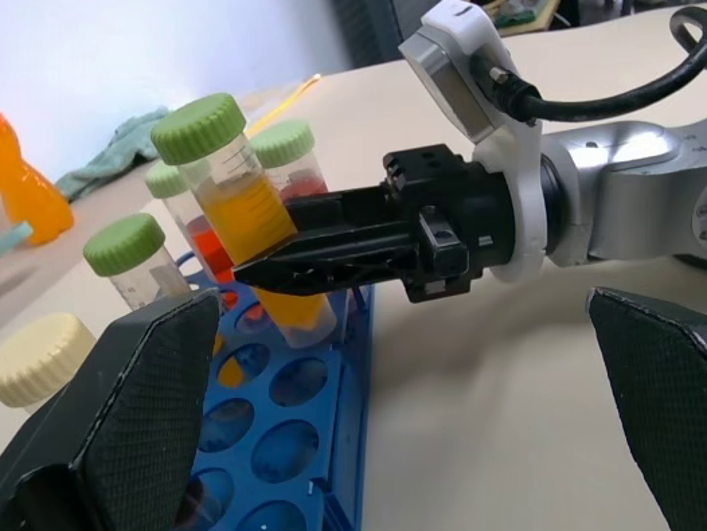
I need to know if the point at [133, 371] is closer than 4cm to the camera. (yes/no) no
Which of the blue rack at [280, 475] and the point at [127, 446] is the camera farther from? the blue rack at [280, 475]
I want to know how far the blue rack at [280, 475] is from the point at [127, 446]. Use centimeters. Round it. ~14cm
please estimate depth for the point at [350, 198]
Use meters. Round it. ~0.24m
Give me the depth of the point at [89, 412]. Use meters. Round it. ~0.06m
